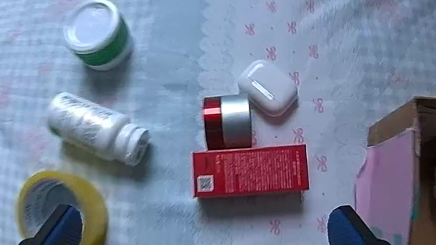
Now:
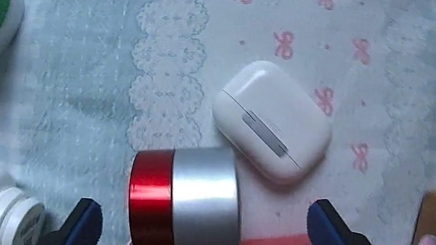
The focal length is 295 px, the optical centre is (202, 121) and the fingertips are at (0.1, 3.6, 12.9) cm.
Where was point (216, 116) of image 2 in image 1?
[239, 85]
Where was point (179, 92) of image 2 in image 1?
[221, 78]
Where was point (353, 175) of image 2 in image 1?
[315, 115]
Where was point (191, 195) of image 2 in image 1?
[230, 112]
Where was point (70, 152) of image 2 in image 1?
[165, 110]
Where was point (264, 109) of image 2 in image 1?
[262, 80]
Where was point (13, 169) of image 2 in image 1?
[131, 119]
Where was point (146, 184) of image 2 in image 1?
[209, 107]
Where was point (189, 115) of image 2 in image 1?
[227, 88]
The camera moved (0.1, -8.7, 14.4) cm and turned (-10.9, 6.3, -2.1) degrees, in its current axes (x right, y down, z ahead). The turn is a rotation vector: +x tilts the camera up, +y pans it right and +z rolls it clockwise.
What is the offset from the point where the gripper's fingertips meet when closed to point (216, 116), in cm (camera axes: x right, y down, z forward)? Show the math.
Same point in image 1: (239, 85)
Lens distortion: small
Corrected for the turn = (239, 85) rotated by (10.9, -6.3, 2.1) degrees = (210, 27)
Disparity in y = 27 − 116 = -89 px
Pixels from centre = 27 − 121 = -94 px
Depth = (focal length × move down − pixels from centre × move ahead) / disparity = (295 × (-8.7) − (-94) × 14.4) / (-89) = (-2566.5 − (-1353.6)) / (-89) = -1212.9 / (-89) = 13.6 cm
Right of the camera = (x − centre x) × depth / focal length = (216 − 202) × 13.6 / 295 = 0.6 cm
Down from the camera = (y − centre y) × depth / focal length = (116 − 121) × 13.6 / 295 = -0.2 cm
From the fingertips = (right, down, depth) − fingertips = (0.6, -0.2, 13.6) − (0.1, 3.6, 12.9) = (0.5, -3.8, 0.7) cm
If I closed now, would that point be between the fingertips? no
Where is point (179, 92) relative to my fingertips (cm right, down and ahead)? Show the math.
Same point in image 1: (221, 78)
Lens distortion: small
Corrected for the turn = (221, 78) rotated by (10.9, -6.3, 2.1) degrees = (191, 19)
Disparity in y = 19 − 92 = -73 px
Pixels from centre = 19 − 121 = -102 px
Depth = (focal length × move down − pixels from centre × move ahead) / disparity = (295 × (-8.7) − (-102) × 14.4) / (-73) = (-2566.5 − (-1468.8)) / (-73) = -1097.7 / (-73) = 15.0 cm
Right of the camera = (x − centre x) × depth / focal length = (179 − 202) × 15.0 / 295 = -1.2 cm
Down from the camera = (y − centre y) × depth / focal length = (92 − 121) × 15.0 / 295 = -1.5 cm
From the fingertips = (right, down, depth) − fingertips = (-1.2, -1.5, 15.0) − (0.1, 3.6, 12.9) = (-1.3, -5.1, 2.1) cm
If I closed now, would that point be between the fingertips? no
